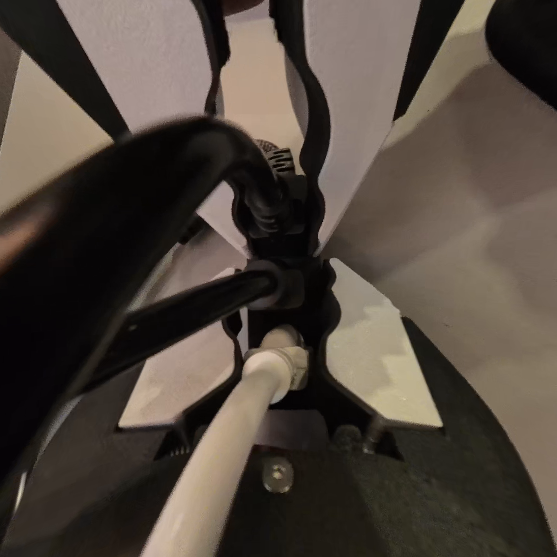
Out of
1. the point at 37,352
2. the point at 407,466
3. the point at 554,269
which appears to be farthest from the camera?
the point at 554,269

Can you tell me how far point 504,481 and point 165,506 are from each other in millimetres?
63

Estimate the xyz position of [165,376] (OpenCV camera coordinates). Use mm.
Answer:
(-30, 27, 71)

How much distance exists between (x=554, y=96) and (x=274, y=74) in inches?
6.51

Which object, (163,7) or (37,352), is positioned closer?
(37,352)

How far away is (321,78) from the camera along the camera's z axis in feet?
0.210

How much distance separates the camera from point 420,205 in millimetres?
154

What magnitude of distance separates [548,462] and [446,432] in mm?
117

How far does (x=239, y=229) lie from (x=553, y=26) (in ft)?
0.661

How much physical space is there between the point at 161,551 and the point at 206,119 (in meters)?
0.066

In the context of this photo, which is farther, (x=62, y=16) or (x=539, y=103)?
(x=539, y=103)

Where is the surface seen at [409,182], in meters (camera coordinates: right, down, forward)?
(0.077, -0.056, 0.158)

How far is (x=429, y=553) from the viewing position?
3.8cm

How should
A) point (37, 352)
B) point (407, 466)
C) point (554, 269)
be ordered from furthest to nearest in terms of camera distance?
point (554, 269)
point (407, 466)
point (37, 352)

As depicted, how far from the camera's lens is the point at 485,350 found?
13.2cm

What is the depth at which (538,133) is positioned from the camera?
0.150 m

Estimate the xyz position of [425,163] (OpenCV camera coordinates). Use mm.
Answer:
(87, -67, 159)

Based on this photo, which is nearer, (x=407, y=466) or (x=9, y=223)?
(x=9, y=223)

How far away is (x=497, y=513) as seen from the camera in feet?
0.148

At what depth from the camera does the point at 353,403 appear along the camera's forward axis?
0.063 metres

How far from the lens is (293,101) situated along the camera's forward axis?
0.395ft

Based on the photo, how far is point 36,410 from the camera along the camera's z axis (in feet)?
0.089

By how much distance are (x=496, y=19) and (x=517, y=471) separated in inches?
9.14
